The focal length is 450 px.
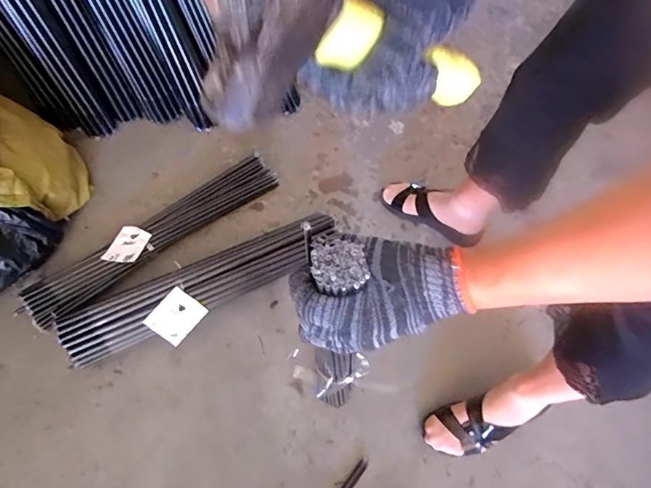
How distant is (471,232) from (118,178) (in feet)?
2.650

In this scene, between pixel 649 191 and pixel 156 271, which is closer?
pixel 649 191

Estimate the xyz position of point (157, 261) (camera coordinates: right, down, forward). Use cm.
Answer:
(-35.4, 3.8, 93.5)

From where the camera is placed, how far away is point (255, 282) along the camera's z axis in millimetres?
909

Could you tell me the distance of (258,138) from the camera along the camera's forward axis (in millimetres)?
1128

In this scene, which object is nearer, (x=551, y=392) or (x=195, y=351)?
(x=551, y=392)

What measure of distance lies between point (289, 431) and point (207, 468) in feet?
0.501

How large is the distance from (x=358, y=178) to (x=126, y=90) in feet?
1.998

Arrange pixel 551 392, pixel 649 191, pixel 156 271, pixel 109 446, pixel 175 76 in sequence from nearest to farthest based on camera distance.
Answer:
1. pixel 649 191
2. pixel 551 392
3. pixel 109 446
4. pixel 156 271
5. pixel 175 76

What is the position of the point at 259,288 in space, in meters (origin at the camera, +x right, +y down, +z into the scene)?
(-0.136, 0.093, 0.923)

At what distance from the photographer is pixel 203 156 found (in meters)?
1.105

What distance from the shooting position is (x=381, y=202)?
105.4cm

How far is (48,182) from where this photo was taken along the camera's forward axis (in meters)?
0.905

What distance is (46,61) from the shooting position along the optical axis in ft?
3.227

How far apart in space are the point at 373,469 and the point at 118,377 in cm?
50.1

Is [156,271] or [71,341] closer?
[71,341]

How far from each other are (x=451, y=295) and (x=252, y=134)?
0.910 metres

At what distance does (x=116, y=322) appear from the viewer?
813mm

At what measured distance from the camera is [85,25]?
3.241ft

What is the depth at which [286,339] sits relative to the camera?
0.845m

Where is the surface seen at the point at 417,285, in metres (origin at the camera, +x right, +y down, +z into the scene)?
(0.065, 0.029, 0.323)

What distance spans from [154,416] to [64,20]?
2.802 ft

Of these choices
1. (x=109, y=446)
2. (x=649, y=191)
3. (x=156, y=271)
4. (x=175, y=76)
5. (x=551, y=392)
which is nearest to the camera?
(x=649, y=191)
